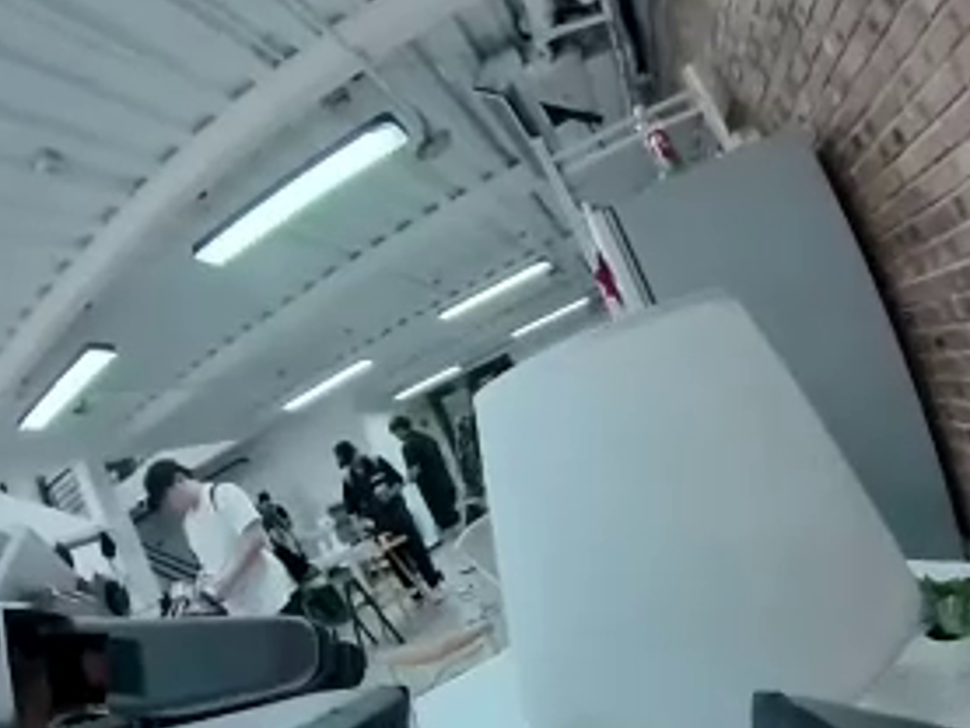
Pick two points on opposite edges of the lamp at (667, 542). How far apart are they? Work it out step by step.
Real size ≈ 16.4 cm
Edge pixels: (509, 631), (839, 446)
Apparent size = √((839 - 509)² + (631 - 446)²) = 378 px
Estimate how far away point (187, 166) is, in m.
1.99
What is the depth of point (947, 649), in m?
0.38
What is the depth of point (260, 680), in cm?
15.4
